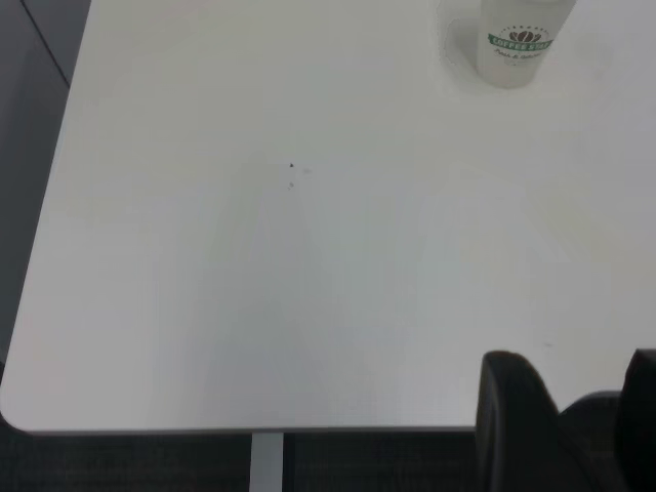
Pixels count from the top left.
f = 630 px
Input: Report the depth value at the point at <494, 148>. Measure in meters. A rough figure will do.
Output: about 0.57 m
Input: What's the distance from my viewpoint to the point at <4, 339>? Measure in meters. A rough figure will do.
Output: about 0.86 m
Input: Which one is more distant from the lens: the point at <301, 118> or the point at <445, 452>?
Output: the point at <445, 452>
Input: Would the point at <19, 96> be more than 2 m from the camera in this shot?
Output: no
